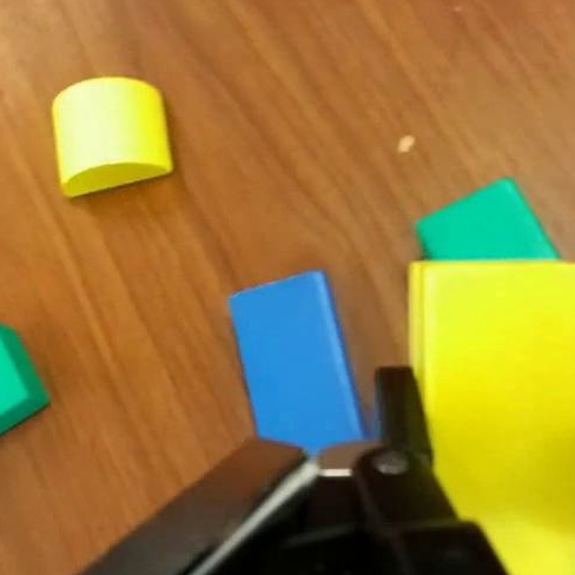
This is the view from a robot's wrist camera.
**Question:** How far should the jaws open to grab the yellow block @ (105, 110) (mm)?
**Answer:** 35 mm.

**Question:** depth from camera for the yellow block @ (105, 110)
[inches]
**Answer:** 10.7 in.

